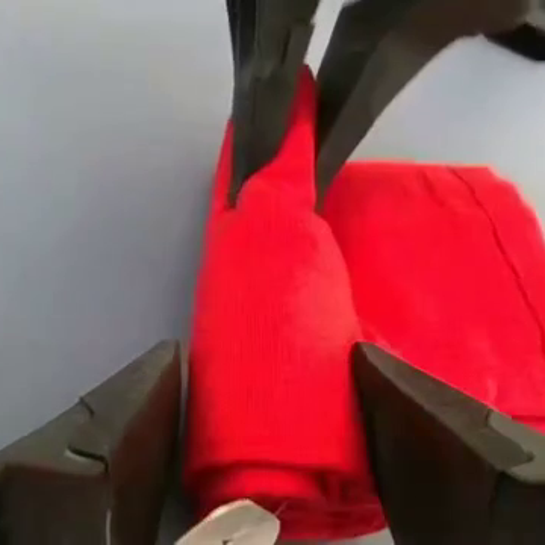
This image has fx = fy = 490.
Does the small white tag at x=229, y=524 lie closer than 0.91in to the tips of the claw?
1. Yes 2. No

2.

